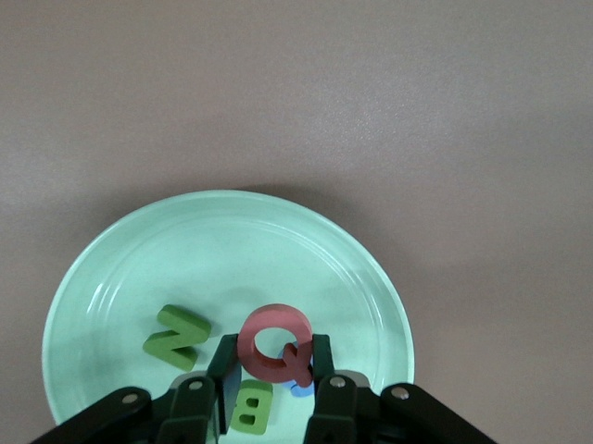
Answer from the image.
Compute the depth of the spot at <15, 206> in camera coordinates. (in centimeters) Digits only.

20.1

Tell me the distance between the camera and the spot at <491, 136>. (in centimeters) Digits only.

19.5

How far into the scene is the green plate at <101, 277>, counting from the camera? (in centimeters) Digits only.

19.5

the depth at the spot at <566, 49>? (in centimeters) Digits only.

18.7

